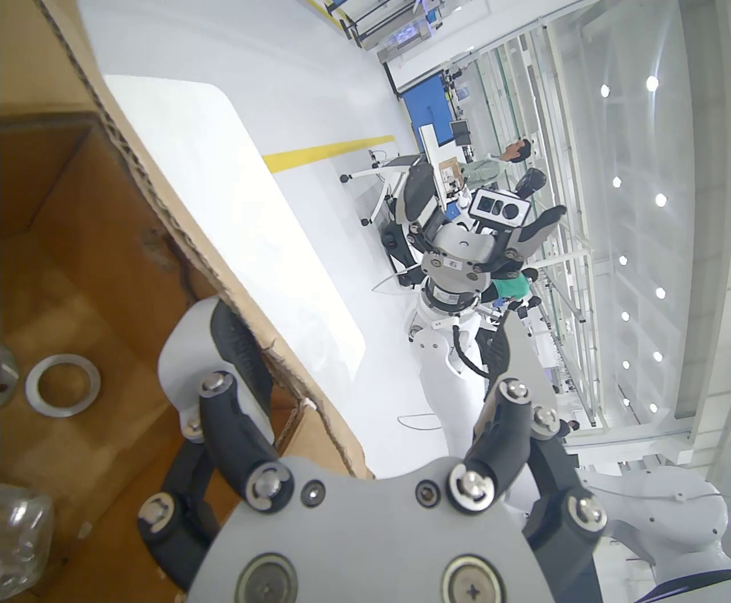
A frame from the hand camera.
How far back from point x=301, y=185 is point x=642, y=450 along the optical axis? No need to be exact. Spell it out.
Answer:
four hundred ninety-eight centimetres
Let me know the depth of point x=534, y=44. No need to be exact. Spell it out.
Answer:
five hundred eighty-four centimetres
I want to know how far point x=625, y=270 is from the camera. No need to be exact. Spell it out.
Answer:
seven hundred seventeen centimetres
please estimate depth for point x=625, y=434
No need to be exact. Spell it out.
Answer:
six hundred ninety-one centimetres
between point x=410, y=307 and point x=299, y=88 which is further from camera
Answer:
point x=410, y=307
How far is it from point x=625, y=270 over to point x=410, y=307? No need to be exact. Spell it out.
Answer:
seven hundred seventy-seven centimetres
